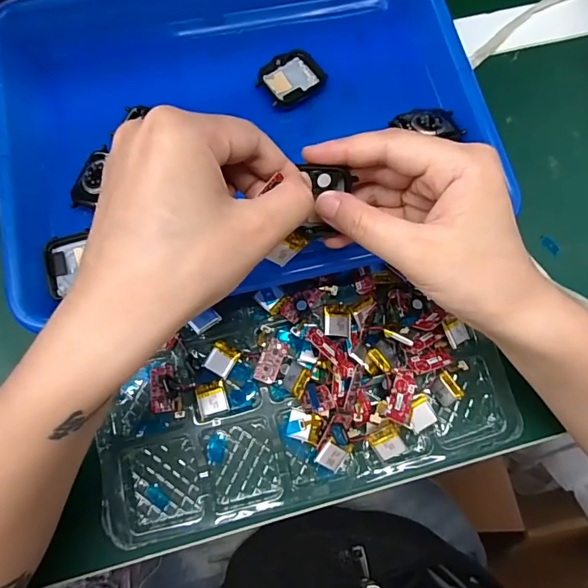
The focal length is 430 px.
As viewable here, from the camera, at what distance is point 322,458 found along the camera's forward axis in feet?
0.875

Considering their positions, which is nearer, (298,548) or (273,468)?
(273,468)

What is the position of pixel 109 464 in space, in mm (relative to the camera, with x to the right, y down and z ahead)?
(-113, 104, 265)

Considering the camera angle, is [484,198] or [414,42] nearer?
[484,198]

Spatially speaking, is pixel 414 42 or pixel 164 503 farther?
pixel 414 42

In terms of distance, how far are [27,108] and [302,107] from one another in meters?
0.188

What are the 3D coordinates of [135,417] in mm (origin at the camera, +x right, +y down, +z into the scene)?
(-102, 80, 280)

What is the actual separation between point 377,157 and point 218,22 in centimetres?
24.0

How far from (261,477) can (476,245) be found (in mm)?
190

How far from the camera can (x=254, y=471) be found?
0.276 meters

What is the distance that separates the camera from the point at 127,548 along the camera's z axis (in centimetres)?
25.4

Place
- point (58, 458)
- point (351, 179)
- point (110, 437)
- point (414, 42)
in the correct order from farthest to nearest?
point (414, 42) → point (110, 437) → point (351, 179) → point (58, 458)

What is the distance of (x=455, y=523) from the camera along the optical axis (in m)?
0.452

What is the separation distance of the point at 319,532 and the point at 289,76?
0.364 meters

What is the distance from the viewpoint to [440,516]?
0.447 m

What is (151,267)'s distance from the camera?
0.496 ft

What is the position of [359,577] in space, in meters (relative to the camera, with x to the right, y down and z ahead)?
(0.049, 0.212, 0.324)

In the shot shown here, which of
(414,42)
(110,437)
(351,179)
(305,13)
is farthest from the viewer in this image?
(305,13)

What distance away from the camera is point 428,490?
472 mm

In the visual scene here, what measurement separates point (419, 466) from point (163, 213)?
0.227m

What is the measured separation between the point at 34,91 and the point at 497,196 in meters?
0.307

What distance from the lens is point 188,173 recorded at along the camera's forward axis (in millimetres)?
156

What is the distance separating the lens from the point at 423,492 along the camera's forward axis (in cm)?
46.3
